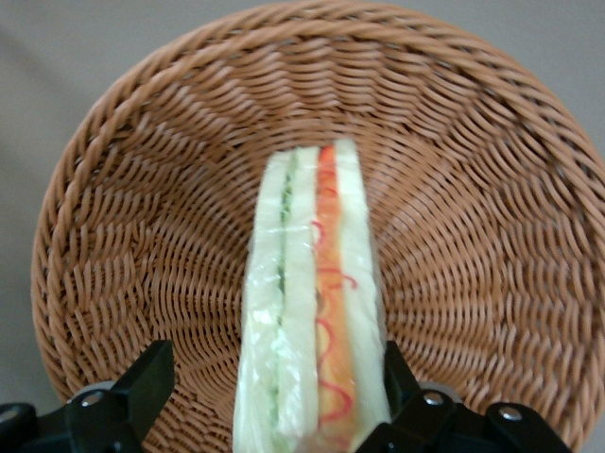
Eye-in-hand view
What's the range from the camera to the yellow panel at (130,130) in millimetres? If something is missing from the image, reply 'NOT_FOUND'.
NOT_FOUND
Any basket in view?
yes
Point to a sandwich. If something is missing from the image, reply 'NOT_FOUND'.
(313,322)
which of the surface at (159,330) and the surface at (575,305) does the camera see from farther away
the surface at (159,330)
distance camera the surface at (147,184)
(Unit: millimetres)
about 203 mm
